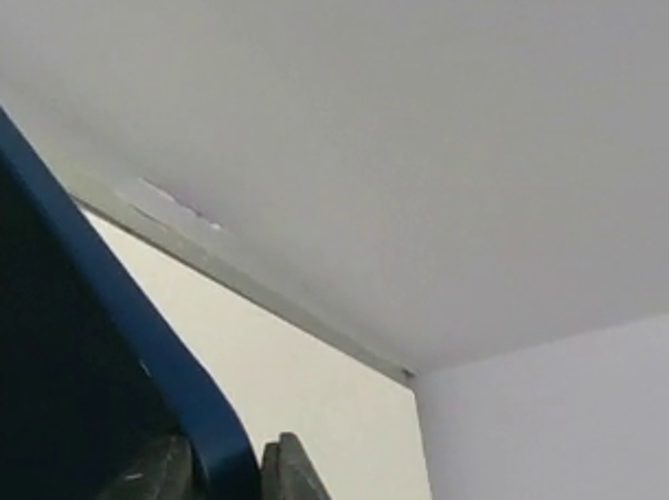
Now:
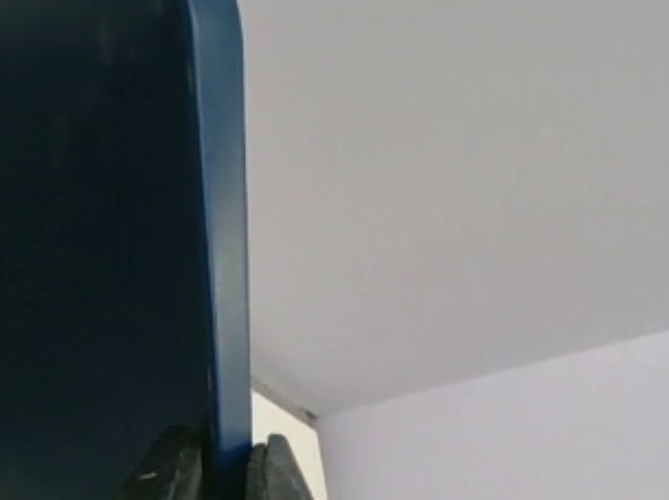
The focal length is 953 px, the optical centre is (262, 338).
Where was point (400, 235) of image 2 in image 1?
[499, 191]
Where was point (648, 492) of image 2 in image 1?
out of view
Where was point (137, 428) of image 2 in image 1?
moved
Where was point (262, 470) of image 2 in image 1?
on the gripper
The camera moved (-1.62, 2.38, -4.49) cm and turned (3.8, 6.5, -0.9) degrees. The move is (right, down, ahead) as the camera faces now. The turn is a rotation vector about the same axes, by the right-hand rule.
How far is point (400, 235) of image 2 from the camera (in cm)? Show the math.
Same point in image 1: (499, 191)
Lens distortion: small
Corrected for the turn = (499, 191) rotated by (-3.8, -6.5, 0.9) degrees = (387, 260)
Shift in y = 260 − 235 = 25 px
Pixels from centre = 260 − 338 = -78 px
Depth = (focal length × move down − pixels from centre × move ahead) / shift = (953 × 2.38 − (-78) × (-4.49)) / 25 = (2268.14 − 350.22) / 25 = 1917.92 / 25 = 76.7 cm
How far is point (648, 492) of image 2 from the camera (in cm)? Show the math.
Same point in image 1: out of view, so can't triangulate
Depth ≈ 100.3 cm
